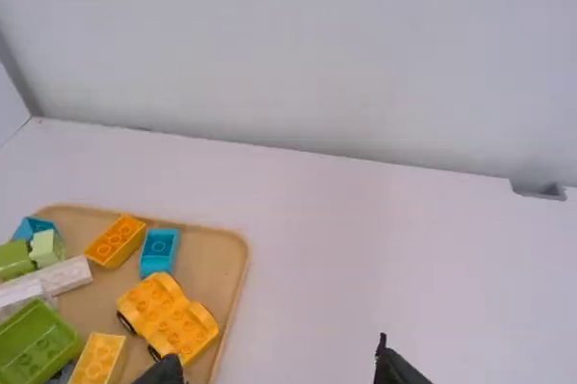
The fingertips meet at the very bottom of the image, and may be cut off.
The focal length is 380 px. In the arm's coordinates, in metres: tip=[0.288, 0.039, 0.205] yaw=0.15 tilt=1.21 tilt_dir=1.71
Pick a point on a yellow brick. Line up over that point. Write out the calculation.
Yellow brick: pixel (97, 365)
Spot straight below the gripper: below the picture
Gap right in the picture ≈ -0.151 m
Gap up in the picture ≈ 0.096 m
Picture right, in the arm's axes = (cos(yaw), sin(yaw)) = (cos(0.15), sin(0.15)) = (0.989, 0.149)
Picture up, in the arm's axes = (-sin(yaw), cos(yaw)) = (-0.149, 0.989)
Move = gap right × picture right + gap up × picture up = -0.151 × (0.989, 0.149) + 0.096 × (-0.149, 0.989) = (-0.164, 0.072) m
New position = tip + move = (0.288, 0.039) + (-0.164, 0.072) = (0.124, 0.111) m
Distance to move = √((-0.164)² + 0.072²) = 0.179 m
Lined up before the move (within 0.02 m)? 0.179 ≥ 0.02, so no
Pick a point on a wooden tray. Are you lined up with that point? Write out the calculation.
Wooden tray: pixel (222, 265)
Spot straight below the gripper: below the picture
Gap right in the picture ≈ -0.058 m
Gap up in the picture ≈ 0.217 m
Picture right, in the arm's axes = (cos(yaw), sin(yaw)) = (cos(0.15), sin(0.15)) = (0.989, 0.149)
Picture up, in the arm's axes = (-sin(yaw), cos(yaw)) = (-0.149, 0.989)
Move = gap right × picture right + gap up × picture up = -0.058 × (0.989, 0.149) + 0.217 × (-0.149, 0.989) = (-0.090, 0.206) m
New position = tip + move = (0.288, 0.039) + (-0.090, 0.206) = (0.198, 0.245) m
Distance to move = √((-0.090)² + 0.206²) = 0.225 m
Lined up (within 0.02 m)? 0.225 ≥ 0.02, so no
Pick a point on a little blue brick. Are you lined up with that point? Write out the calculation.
Little blue brick: pixel (159, 250)
Spot straight below the gripper: below the picture
Gap right in the picture ≈ -0.123 m
Gap up in the picture ≈ 0.219 m
Picture right, in the arm's axes = (cos(yaw), sin(yaw)) = (cos(0.15), sin(0.15)) = (0.989, 0.149)
Picture up, in the arm's axes = (-sin(yaw), cos(yaw)) = (-0.149, 0.989)
Move = gap right × picture right + gap up × picture up = -0.123 × (0.989, 0.149) + 0.219 × (-0.149, 0.989) = (-0.154, 0.198) m
New position = tip + move = (0.288, 0.039) + (-0.154, 0.198) = (0.134, 0.237) m
Distance to move = √((-0.154)² + 0.198²) = 0.251 m
Lined up (within 0.02 m)? 0.251 ≥ 0.02, so no
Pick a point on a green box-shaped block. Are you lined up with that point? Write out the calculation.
Green box-shaped block: pixel (25, 350)
Spot straight below the gripper: below the picture
Gap right in the picture ≈ -0.217 m
Gap up in the picture ≈ 0.108 m
Picture right, in the arm's axes = (cos(yaw), sin(yaw)) = (cos(0.15), sin(0.15)) = (0.989, 0.149)
Picture up, in the arm's axes = (-sin(yaw), cos(yaw)) = (-0.149, 0.989)
Move = gap right × picture right + gap up × picture up = -0.217 × (0.989, 0.149) + 0.108 × (-0.149, 0.989) = (-0.231, 0.074) m
New position = tip + move = (0.288, 0.039) + (-0.231, 0.074) = (0.057, 0.113) m
Distance to move = √((-0.231)² + 0.074²) = 0.243 m
Lined up (within 0.02 m)? 0.243 ≥ 0.02, so no
